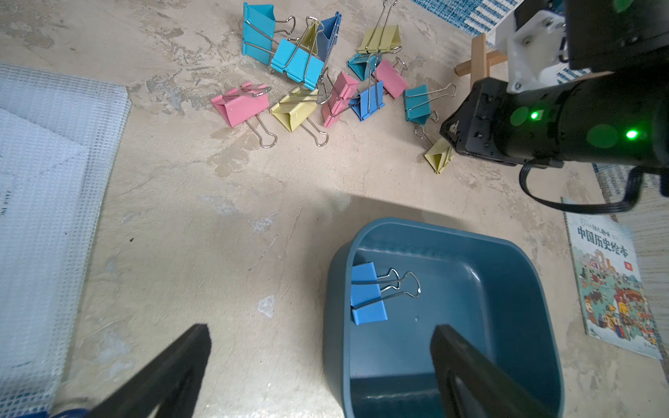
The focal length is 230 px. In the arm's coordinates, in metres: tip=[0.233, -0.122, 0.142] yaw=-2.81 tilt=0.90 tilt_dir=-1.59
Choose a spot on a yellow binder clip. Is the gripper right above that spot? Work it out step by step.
Yellow binder clip: pixel (439, 157)
Spot straight below the gripper: (266, 314)
Offset right in the picture ≈ 0.229 m
Offset up in the picture ≈ 0.190 m
Picture right, in the arm's axes = (cos(yaw), sin(yaw)) = (cos(-2.81), sin(-2.81)) = (-0.946, -0.326)
Picture up, in the arm's axes = (-sin(yaw), cos(yaw)) = (0.326, -0.946)
Move = offset right × picture right + offset up × picture up = 0.229 × (-0.946, -0.326) + 0.190 × (0.326, -0.946) = (-0.155, -0.254) m
New position = tip + move = (0.233, -0.122) + (-0.155, -0.254) = (0.078, -0.376) m
Distance to move = √((-0.155)² + (-0.254)²) = 0.298 m
Lined up (within 0.02 m)? 0.298 ≥ 0.02, so no
